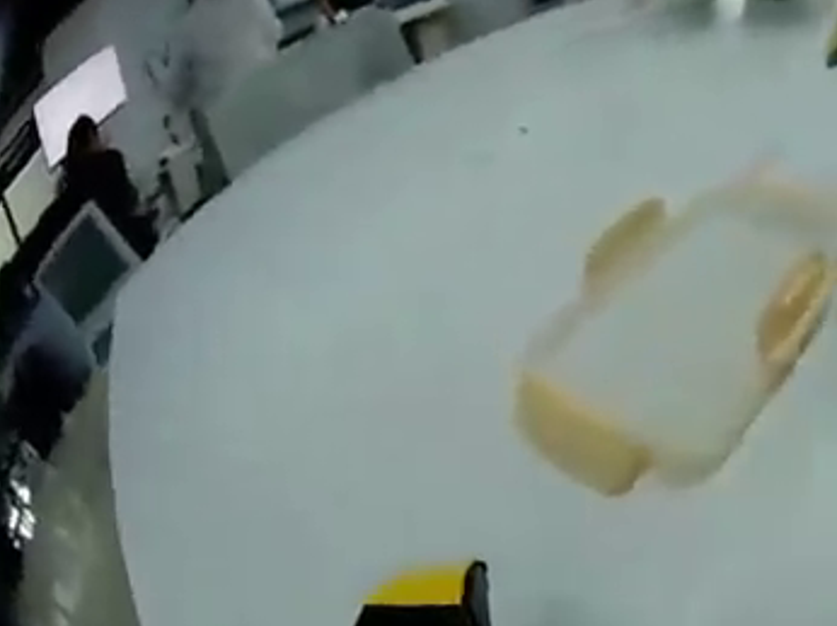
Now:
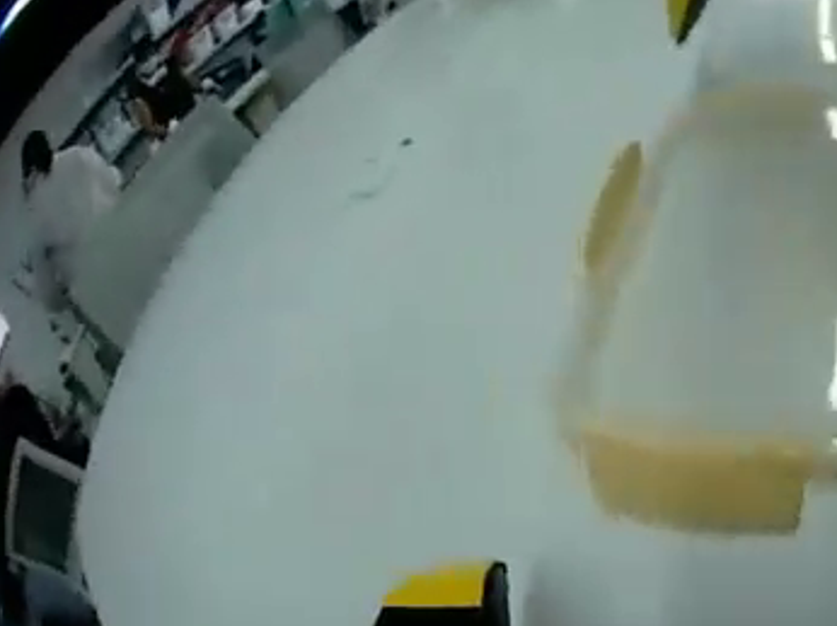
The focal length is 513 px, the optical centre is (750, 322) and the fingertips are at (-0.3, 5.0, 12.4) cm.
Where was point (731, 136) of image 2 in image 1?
[754, 218]
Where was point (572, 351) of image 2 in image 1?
[547, 326]
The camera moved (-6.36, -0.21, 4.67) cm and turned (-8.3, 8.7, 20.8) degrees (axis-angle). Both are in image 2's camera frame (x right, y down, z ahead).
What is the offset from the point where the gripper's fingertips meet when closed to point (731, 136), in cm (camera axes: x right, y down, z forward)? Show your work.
Match in image 1: (754, 218)
Lens distortion: small
Corrected for the turn = (754, 218) rotated by (8.3, -8.7, -20.8) degrees = (622, 157)
Parallax in x = 622 - 731 = -109 px
Pixels from centre = 622 - 750 = -128 px
Depth = (focal length × move right - pixels from centre × move ahead) / parallax = (513 × (-6.36) - (-128) × 4.67) / (-109) = (-3262.68 - (-597.76)) / (-109) = -2664.92 / (-109) = 24.4 cm
Right of the camera ≈ -0.9 cm
Down from the camera ≈ -9.3 cm
From the fingertips = (right, down, depth) - fingertips = (-0.9, -9.3, 24.4) - (-0.3, 5.0, 12.4) = (-0.6, -14.3, 12.0) cm
If I closed now, would that point be between the fingertips? no
